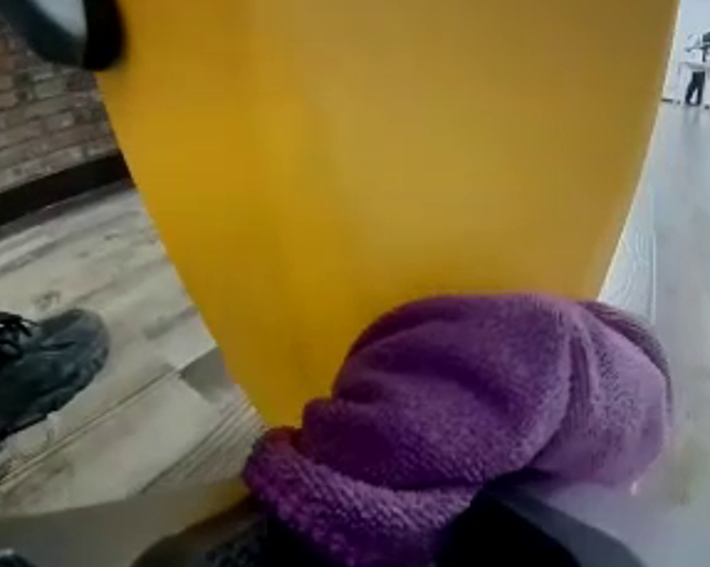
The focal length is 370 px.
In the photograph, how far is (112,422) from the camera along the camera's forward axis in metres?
0.312

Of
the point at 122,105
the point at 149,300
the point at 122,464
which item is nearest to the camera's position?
the point at 122,105

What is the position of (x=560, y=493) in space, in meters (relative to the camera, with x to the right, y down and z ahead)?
(0.043, 0.046, 0.068)

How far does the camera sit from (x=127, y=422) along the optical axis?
0.312m

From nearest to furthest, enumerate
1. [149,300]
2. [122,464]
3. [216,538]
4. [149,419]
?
[216,538] < [122,464] < [149,419] < [149,300]

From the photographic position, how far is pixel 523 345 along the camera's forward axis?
0.082m

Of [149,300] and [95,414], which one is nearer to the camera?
[95,414]

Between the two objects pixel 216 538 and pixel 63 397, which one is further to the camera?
pixel 63 397

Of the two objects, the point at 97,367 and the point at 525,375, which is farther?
the point at 97,367

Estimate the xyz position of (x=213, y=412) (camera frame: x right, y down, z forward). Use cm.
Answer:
(-12.6, 11.4, 31.7)

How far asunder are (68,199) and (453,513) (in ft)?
4.839

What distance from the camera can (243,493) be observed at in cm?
8.1

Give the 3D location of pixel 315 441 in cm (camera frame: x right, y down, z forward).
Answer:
(-1.0, 3.7, 8.4)

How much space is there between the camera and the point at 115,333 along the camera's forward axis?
0.433 m

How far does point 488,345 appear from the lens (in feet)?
0.274

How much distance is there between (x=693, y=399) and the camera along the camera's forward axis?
252mm

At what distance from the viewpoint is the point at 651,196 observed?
709 mm

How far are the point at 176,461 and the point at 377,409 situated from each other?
0.884ft

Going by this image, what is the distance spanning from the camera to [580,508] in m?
0.062

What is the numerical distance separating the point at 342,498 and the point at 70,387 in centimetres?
40.7

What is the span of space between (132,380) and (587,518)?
1.350ft

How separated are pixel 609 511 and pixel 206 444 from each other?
0.982 feet

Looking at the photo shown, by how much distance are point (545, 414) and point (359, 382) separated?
0.145 feet
